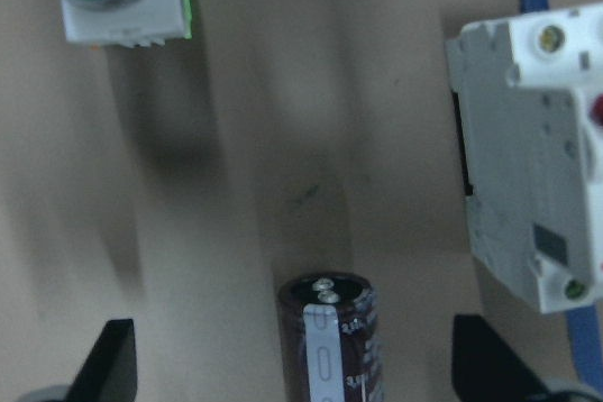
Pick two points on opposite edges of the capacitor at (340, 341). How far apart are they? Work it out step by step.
Physical span ≈ 3.0 cm
Edges: (281, 346), (379, 339)
Apparent span = sqrt((379 - 281)^2 + (346 - 339)^2) = 98 px
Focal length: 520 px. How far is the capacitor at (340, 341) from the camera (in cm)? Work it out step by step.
Depth = focal length * physical span / apparent span = 520 * 3.0 / 98 = 15.9 cm
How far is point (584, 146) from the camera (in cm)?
10.8
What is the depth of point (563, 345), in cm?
18.6
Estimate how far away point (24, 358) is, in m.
0.180
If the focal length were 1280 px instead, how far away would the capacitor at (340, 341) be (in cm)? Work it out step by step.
Depth = focal length * physical span / apparent span = 1280 * 3.0 / 98 = 39.2 cm
